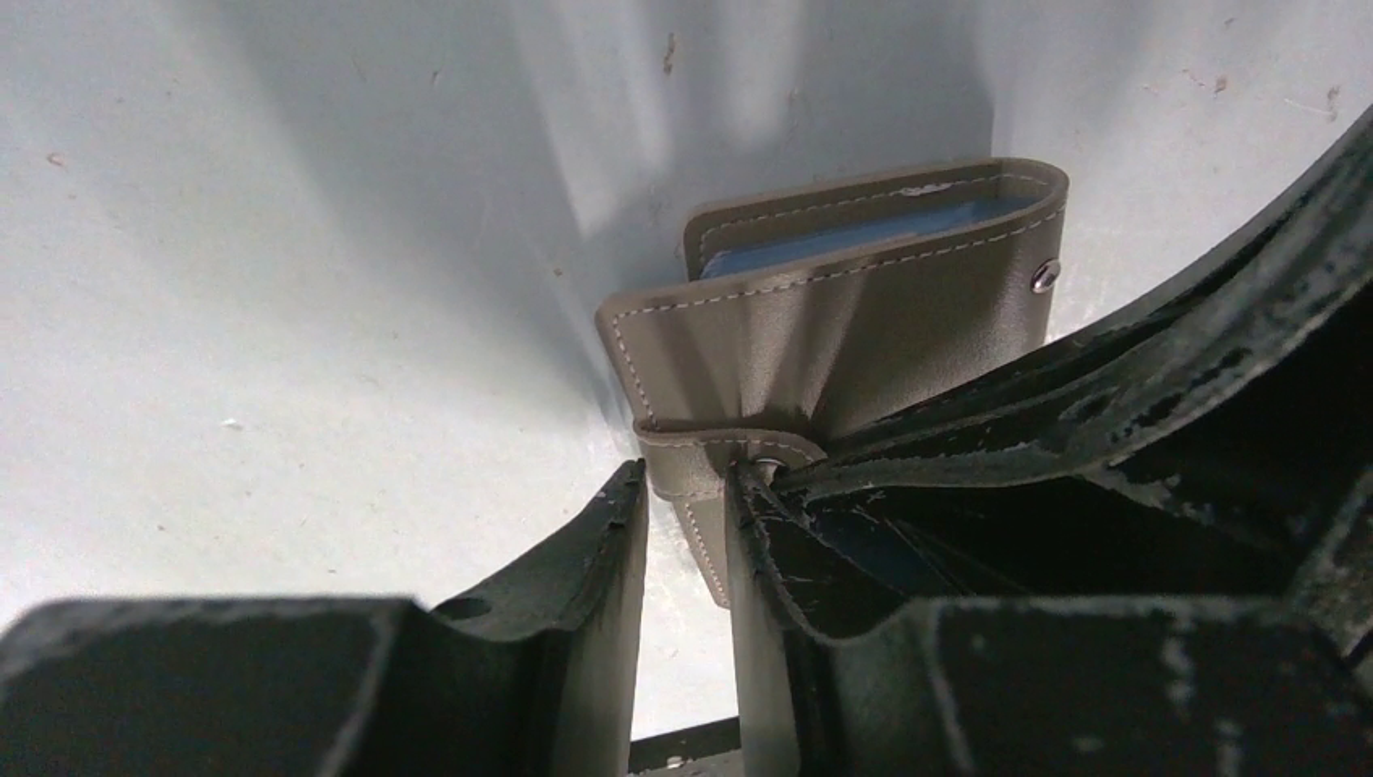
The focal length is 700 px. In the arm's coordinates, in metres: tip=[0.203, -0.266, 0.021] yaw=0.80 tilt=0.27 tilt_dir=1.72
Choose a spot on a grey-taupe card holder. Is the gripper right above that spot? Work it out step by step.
Grey-taupe card holder: at (865, 295)
Spot straight below the gripper: (683, 475)
Offset right in the image ~ 0.033 m
Offset up in the image ~ 0.043 m
Image right, in the arm's axes = (cos(yaw), sin(yaw)) = (cos(0.80), sin(0.80)) = (0.697, 0.717)
Image up, in the arm's axes = (-sin(yaw), cos(yaw)) = (-0.717, 0.697)
Move = offset right * image right + offset up * image up = 0.033 * (0.697, 0.717) + 0.043 * (-0.717, 0.697) = (-0.008, 0.054) m
New position = tip + move = (0.203, -0.266) + (-0.008, 0.054) = (0.195, -0.212) m
Distance to move = sqrt((-0.008)**2 + 0.054**2) = 0.055 m
Lined up (within 0.02 m)? 0.055 >= 0.02, so no
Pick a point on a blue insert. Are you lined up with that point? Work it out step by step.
Blue insert: at (956, 217)
Spot straight below the gripper: (683, 475)
Offset right in the image ~ 0.054 m
Offset up in the image ~ 0.052 m
Image right, in the arm's axes = (cos(yaw), sin(yaw)) = (cos(0.80), sin(0.80)) = (0.697, 0.717)
Image up, in the arm's axes = (-sin(yaw), cos(yaw)) = (-0.717, 0.697)
Move = offset right * image right + offset up * image up = 0.054 * (0.697, 0.717) + 0.052 * (-0.717, 0.697) = (0.000, 0.075) m
New position = tip + move = (0.203, -0.266) + (0.000, 0.075) = (0.203, -0.191) m
Distance to move = sqrt(0.000**2 + 0.075**2) = 0.075 m
Lined up (within 0.02 m)? 0.075 >= 0.02, so no
